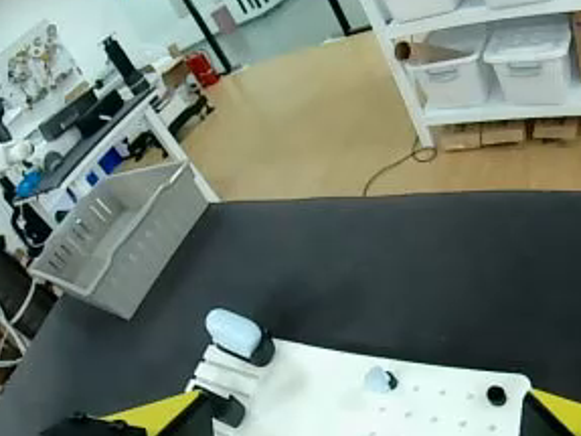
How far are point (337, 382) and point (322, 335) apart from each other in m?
0.056

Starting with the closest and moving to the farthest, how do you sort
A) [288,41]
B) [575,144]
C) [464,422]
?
1. [464,422]
2. [575,144]
3. [288,41]

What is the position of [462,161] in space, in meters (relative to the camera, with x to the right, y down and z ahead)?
(0.688, -0.239, 1.630)

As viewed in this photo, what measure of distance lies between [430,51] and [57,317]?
1.498 metres

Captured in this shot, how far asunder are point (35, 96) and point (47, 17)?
3.073 feet

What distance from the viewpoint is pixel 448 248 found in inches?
14.00

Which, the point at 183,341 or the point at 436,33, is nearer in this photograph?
the point at 183,341

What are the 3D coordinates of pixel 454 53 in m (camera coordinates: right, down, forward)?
(0.610, -0.655, 1.501)

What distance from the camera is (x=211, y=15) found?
164.82 inches

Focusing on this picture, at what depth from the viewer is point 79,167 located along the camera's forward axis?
5.411 ft

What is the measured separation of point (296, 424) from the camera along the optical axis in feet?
0.979

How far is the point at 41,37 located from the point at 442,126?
13.607ft

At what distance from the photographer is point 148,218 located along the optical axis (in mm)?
565

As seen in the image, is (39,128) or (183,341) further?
(39,128)

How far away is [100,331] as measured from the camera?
567mm

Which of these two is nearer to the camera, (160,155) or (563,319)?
(563,319)

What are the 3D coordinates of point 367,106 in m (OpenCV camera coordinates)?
(0.425, -0.646, 2.390)

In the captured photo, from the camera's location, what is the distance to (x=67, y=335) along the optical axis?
0.615m

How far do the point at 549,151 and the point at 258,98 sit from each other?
251.7 cm

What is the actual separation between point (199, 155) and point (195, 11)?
2.026 metres

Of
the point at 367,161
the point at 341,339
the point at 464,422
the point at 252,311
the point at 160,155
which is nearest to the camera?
the point at 464,422

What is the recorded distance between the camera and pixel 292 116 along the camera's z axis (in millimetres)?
2815

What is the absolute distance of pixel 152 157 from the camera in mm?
3801
